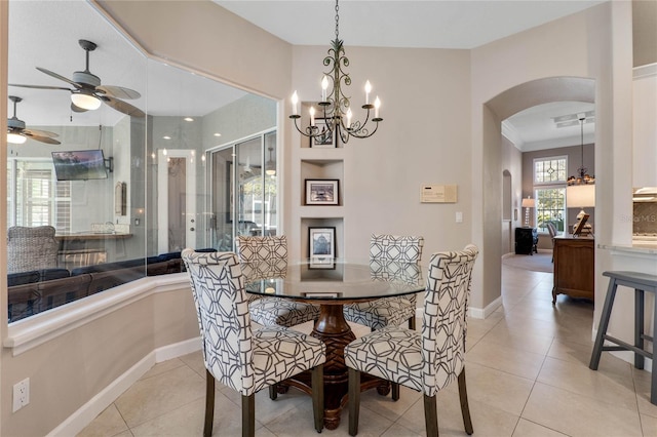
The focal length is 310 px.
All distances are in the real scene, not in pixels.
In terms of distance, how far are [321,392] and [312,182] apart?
2343 millimetres

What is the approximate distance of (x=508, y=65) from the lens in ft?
10.9

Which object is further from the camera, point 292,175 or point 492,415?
point 292,175

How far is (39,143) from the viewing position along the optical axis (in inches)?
81.9

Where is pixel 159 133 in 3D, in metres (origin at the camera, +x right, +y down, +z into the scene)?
(-1.80, -0.90, 3.31)

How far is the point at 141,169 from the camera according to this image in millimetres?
2898

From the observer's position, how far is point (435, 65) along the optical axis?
3.54 meters

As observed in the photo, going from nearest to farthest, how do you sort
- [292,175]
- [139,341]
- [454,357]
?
1. [454,357]
2. [139,341]
3. [292,175]

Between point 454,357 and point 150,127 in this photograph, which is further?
point 150,127

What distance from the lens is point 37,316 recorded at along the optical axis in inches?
62.4

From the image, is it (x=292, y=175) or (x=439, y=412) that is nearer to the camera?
(x=439, y=412)

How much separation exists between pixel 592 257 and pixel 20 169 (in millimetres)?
5497

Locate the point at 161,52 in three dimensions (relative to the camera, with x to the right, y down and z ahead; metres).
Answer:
(-1.31, -1.30, 2.44)

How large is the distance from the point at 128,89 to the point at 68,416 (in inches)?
95.6

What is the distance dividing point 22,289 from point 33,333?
0.29 m

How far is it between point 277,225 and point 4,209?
229 centimetres

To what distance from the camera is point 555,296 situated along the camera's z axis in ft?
13.3

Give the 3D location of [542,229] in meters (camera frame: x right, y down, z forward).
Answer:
(6.63, 0.33, 9.64)

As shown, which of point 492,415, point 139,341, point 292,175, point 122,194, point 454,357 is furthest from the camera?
point 292,175

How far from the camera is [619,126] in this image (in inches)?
103

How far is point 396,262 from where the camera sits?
8.77 feet

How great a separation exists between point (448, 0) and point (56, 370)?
387cm

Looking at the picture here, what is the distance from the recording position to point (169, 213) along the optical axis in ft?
10.9
